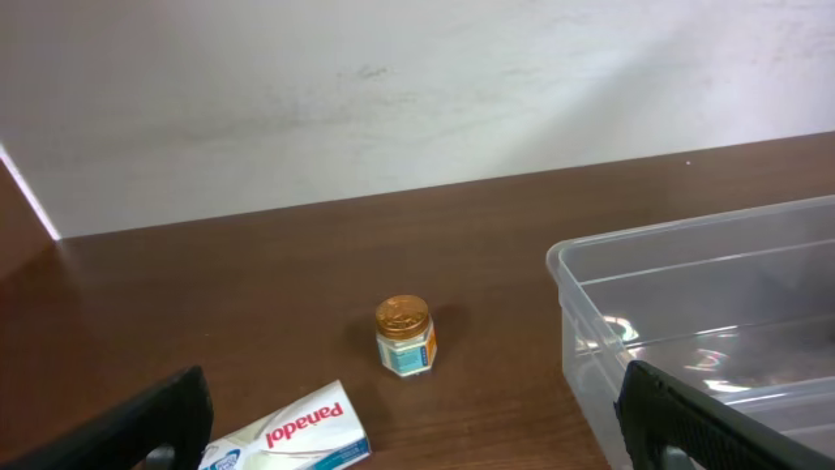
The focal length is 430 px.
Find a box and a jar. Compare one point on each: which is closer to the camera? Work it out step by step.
Box: at (308, 436), depth ≈ 25.9 cm
Jar: at (407, 346), depth ≈ 30.8 cm
Compare the depths: 25.9 < 30.8
Closer to the camera: box
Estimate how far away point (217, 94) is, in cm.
57.3
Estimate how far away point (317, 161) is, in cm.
62.1
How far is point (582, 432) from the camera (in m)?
0.26
